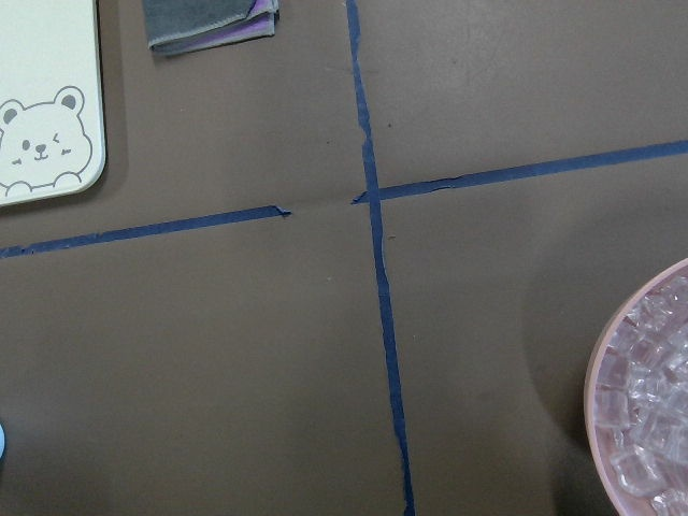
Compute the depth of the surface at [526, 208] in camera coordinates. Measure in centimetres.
around 39.7 centimetres

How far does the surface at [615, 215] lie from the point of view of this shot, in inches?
around 15.1 inches

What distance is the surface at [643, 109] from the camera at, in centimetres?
around 38.6 centimetres

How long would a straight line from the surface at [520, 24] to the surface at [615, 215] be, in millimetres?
around 174 millimetres

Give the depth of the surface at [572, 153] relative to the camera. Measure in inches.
around 15.5 inches

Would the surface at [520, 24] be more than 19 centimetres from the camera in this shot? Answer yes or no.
yes

